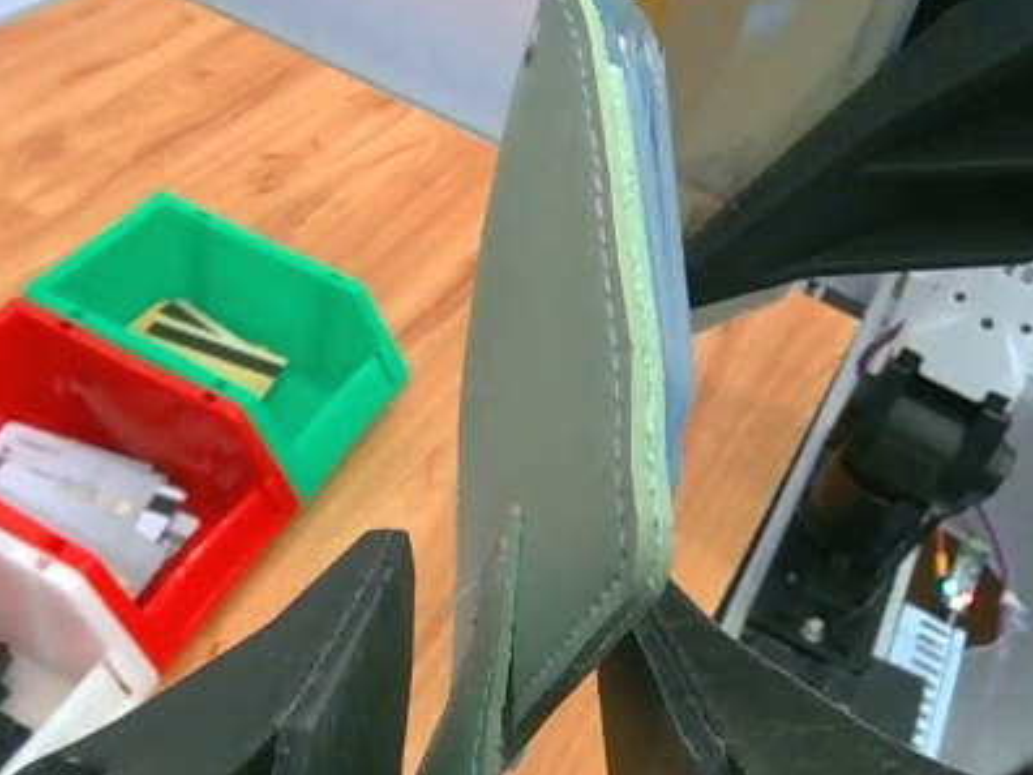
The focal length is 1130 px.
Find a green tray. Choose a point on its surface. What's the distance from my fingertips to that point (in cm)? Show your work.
Where the fingertips would meet: at (492, 554), depth ≈ 14.9 cm
Green tray: at (173, 251), depth ≈ 67.8 cm
Forward = object depth - fingertip depth = 67.8 - 14.9 = 52.9 cm
Right of the fingertips ≈ -19.4 cm
Down from the fingertips ≈ -11.6 cm
Straight-line distance = sqrt(forward^2 + right^2 + down^2) = sqrt(52.9^2 + (-19.4)^2 + (-11.6)^2) = 57.5 cm
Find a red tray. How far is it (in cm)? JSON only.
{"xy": [35, 374], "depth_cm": 59.9}
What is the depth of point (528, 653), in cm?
10.8
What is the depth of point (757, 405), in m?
0.759
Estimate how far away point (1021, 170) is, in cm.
19.3
